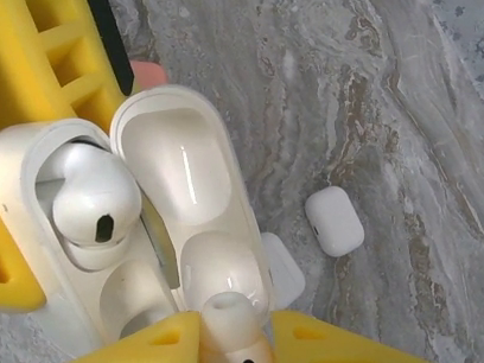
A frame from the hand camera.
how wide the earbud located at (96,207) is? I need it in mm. Approximately 15 mm.
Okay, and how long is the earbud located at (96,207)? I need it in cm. Approximately 2.3 cm.
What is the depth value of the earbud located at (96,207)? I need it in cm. Approximately 7.6 cm.
